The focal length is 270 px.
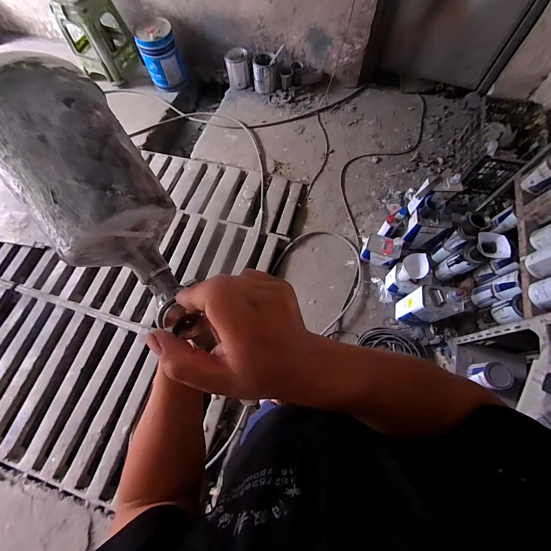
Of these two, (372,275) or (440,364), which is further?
(372,275)

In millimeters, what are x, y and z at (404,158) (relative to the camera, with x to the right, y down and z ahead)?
(907, -821, 1875)

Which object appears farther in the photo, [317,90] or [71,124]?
[317,90]

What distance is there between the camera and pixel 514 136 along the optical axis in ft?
5.868

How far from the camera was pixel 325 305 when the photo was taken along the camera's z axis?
4.942 feet

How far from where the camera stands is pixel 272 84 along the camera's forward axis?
207.7 cm

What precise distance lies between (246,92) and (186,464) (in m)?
2.495

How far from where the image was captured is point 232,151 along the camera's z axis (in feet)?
6.330

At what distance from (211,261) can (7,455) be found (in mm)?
1360

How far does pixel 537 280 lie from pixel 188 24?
111.01 inches

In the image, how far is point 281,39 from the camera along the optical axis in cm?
197.7

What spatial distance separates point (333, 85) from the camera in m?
2.125

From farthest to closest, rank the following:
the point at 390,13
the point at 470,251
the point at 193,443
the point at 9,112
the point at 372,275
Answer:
the point at 390,13
the point at 372,275
the point at 470,251
the point at 193,443
the point at 9,112

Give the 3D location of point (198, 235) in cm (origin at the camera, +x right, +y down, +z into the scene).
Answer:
(-48.9, -25.2, 168.4)

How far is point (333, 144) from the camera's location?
1923 mm

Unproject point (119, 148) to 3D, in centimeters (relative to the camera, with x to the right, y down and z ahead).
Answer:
(-10.7, -8.8, 18.3)

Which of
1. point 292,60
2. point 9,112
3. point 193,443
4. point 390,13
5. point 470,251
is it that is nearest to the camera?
point 9,112

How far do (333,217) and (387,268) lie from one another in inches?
18.37

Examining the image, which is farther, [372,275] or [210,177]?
[210,177]

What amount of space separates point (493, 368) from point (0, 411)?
2374 millimetres

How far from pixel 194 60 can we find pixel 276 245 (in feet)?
6.272

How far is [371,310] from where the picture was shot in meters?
1.482

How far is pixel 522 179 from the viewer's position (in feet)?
3.835
